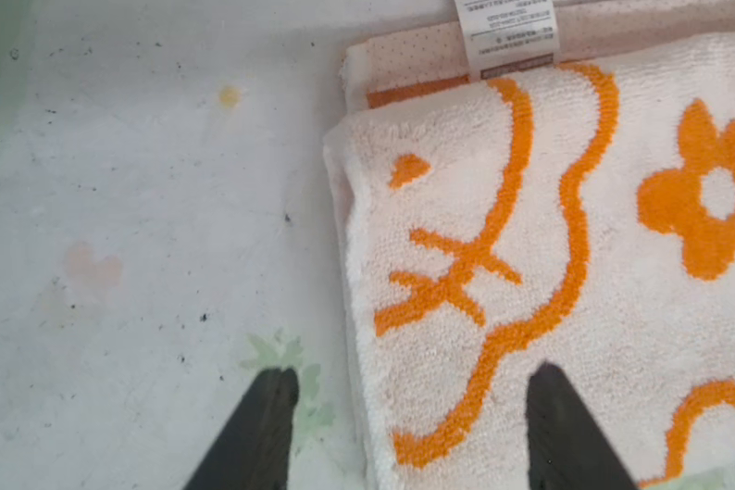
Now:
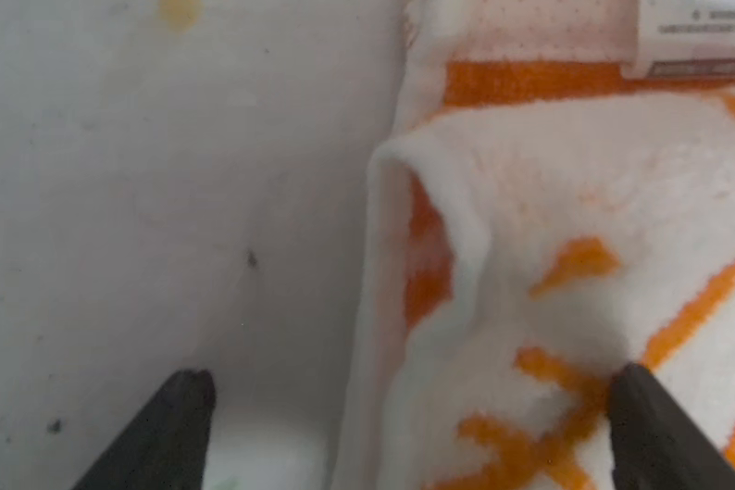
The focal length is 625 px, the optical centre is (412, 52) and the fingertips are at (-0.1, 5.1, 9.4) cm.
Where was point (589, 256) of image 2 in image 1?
[412, 163]
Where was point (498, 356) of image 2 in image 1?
[402, 235]
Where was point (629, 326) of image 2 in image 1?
[465, 211]
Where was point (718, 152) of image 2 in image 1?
[476, 106]
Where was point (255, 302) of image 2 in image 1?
[291, 240]
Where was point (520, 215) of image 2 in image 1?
[371, 152]
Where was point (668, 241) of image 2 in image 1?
[455, 152]
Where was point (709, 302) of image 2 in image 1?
[512, 190]
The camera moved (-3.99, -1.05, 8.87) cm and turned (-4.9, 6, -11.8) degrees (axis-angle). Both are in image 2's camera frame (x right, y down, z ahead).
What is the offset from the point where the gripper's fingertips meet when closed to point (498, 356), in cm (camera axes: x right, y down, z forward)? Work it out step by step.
Match in image 1: (402, 235)
Lens distortion: small
Without the rotation = (402, 235) rotated by (4.9, -6, 11.8) degrees = (306, 168)
Parallax in x = 306 − 498 = -192 px
Pixels from centre = 306 − 412 = -106 px
Depth = (focal length × move right − pixels from centre × move ahead) ÷ parallax = (625 × (-3.99) − (-106) × 8.87) ÷ (-192) = (-2493.75 − (-940.22)) ÷ (-192) = -1553.53 ÷ (-192) = 8.1 cm
Right of the camera ≈ 1.1 cm
Down from the camera ≈ 3.7 cm
Offset = (right, down, depth) − fingertips = (1.1, 3.7, 8.1) − (-0.1, 5.1, 9.4) = (1.2, -1.4, -1.3) cm
Between the fingers? no
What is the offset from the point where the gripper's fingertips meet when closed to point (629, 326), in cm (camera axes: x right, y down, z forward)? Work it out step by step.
Match in image 1: (465, 211)
Lens distortion: small
Without the rotation = (465, 211) rotated by (4.9, -6, 11.8) degrees = (372, 156)
Parallax in x = 372 − 629 = -257 px
Pixels from centre = 372 − 412 = -40 px
Depth = (focal length × move right − pixels from centre × move ahead) ÷ parallax = (625 × (-3.99) − (-40) × 8.87) ÷ (-257) = (-2493.75 − (-354.8)) ÷ (-257) = -2138.95 ÷ (-257) = 8.3 cm
Right of the camera ≈ 2.9 cm
Down from the camera ≈ 3.4 cm
Offset = (right, down, depth) − fingertips = (2.9, 3.4, 8.3) − (-0.1, 5.1, 9.4) = (3.0, -1.7, -1.1) cm
Between the fingers? no
